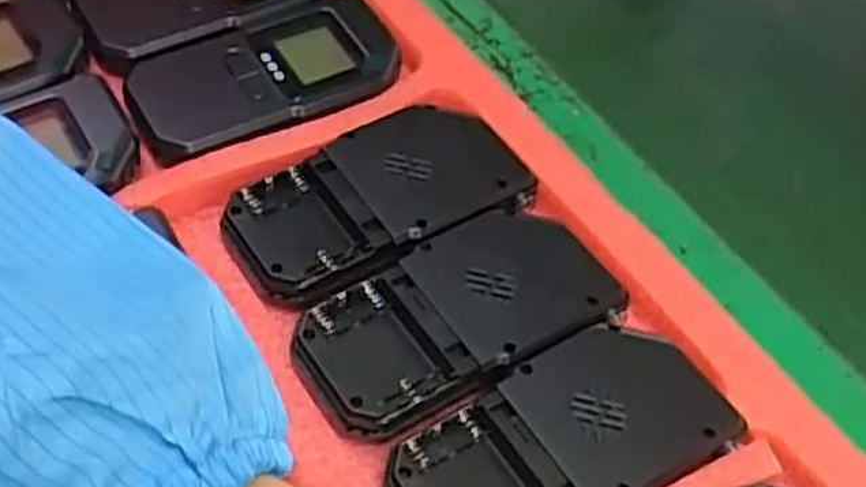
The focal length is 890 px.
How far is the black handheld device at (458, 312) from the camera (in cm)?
32.3
